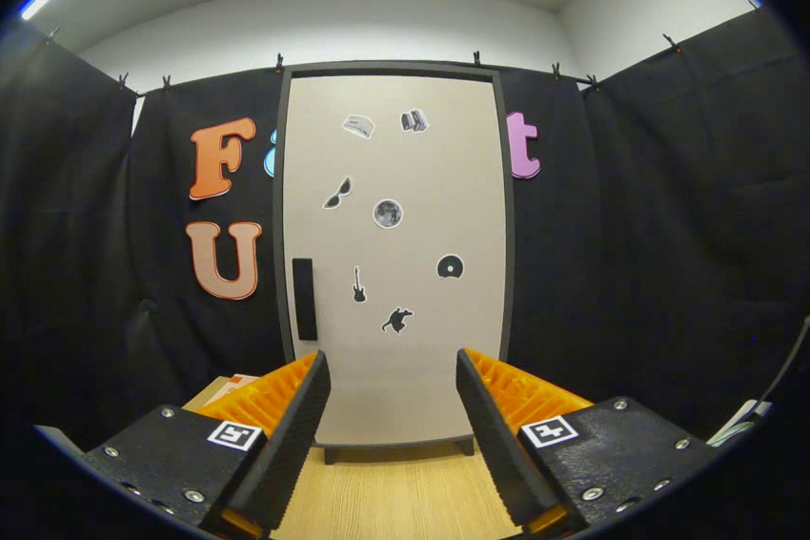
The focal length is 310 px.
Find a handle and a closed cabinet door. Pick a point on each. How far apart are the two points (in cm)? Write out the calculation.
Handle: at (303, 299), depth ≈ 47.0 cm
Closed cabinet door: at (393, 251), depth ≈ 51.1 cm
Gap across the image ≈ 16.6 cm
Depth gap = 51.1 − 47.0 = 4.1 cm
Straight-line distance = √(gap across the image² + depth gap²) = √(16.6² + 4.1²) = 17.1 cm
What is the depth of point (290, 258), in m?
0.489
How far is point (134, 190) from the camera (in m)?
0.863
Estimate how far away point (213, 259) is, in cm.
93.6
